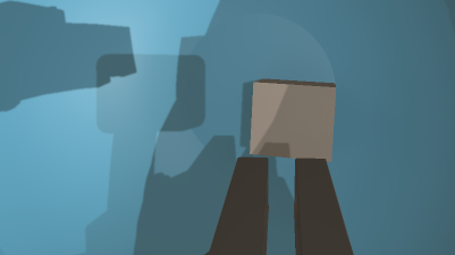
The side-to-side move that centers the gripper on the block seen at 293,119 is 0.005 metres right.
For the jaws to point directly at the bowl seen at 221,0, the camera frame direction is up.
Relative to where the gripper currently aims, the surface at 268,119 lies 0.006 metres left and 0.002 metres up.
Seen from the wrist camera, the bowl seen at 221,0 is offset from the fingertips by 0.031 metres left.
